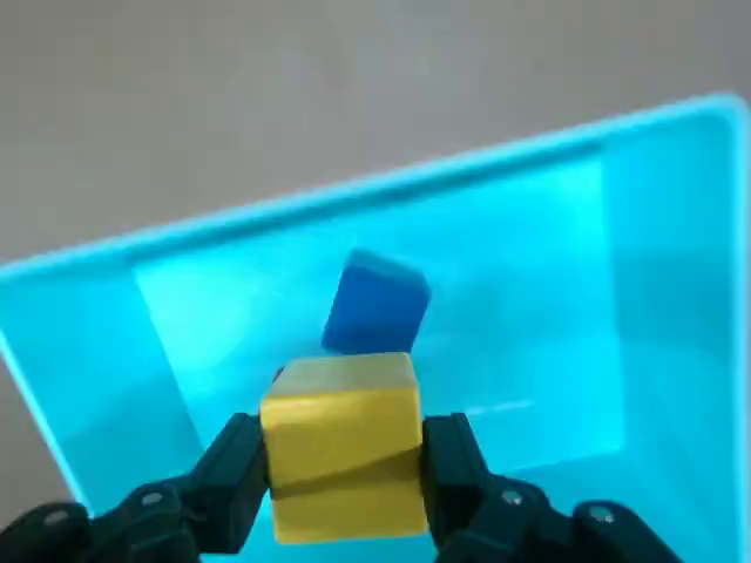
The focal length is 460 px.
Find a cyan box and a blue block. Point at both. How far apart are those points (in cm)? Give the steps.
Cyan box: at (658, 269), depth ≈ 24.1 cm
Blue block: at (376, 300), depth ≈ 24.3 cm
Difference across the image ≈ 15.3 cm
Depth difference = 24.3 - 24.1 = 0.2 cm
Distance = √(difference across the image² + depth difference²) = √(15.3² + 0.2²) = 15.3 cm
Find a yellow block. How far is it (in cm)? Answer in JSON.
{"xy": [344, 458], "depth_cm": 12.6}
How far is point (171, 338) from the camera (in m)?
0.30
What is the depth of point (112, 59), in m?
0.25
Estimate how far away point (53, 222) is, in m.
0.28
